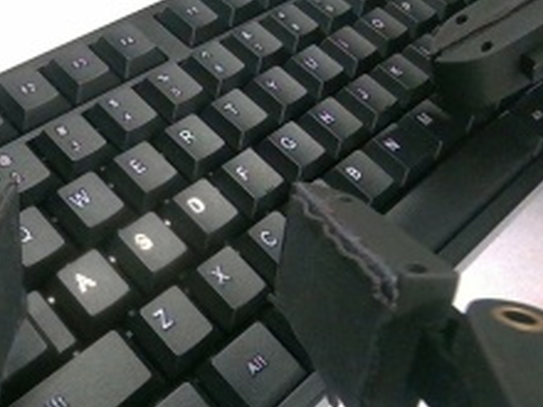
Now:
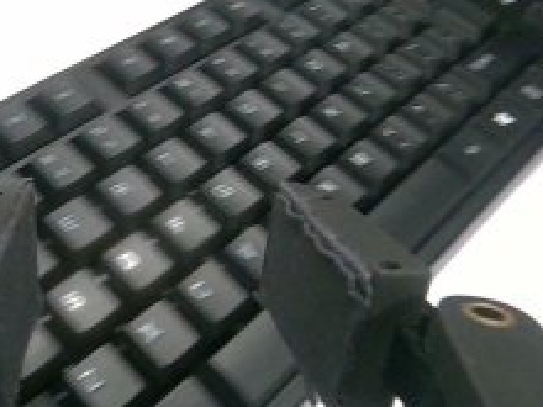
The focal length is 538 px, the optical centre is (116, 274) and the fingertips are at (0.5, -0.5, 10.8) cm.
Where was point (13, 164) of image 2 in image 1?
[77, 107]
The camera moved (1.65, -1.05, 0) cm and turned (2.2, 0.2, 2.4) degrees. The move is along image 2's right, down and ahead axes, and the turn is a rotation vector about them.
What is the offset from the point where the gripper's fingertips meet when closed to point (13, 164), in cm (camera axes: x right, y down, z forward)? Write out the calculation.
Match in image 1: (77, 107)
Lens distortion: small
Corrected for the turn = (77, 107) rotated by (-2.2, -0.2, -2.4) degrees = (69, 131)
Shift in x = 69 - 13 = 56 px
Pixels from centre = 69 - 116 = -47 px
Depth = (focal length · move right - pixels from centre · move ahead) / shift = (538 · 1.65 - (-47) · 0) / 56 = (887.7 - 0) / 56 = 887.7 / 56 = 15.9 cm
Right of the camera = (x - centre x) · depth / focal length = (13 - 116) · 15.9 / 538 = -3.0 cm
Down from the camera = (y - centre y) · depth / focal length = (164 - 274) · 15.9 / 538 = -3.3 cm
From the fingertips = (right, down, depth) - fingertips = (-3.0, -3.3, 15.9) - (0.5, -0.5, 10.8) = (-3.5, -2.8, 5.1) cm
If I closed now, would that point be between the fingertips? no
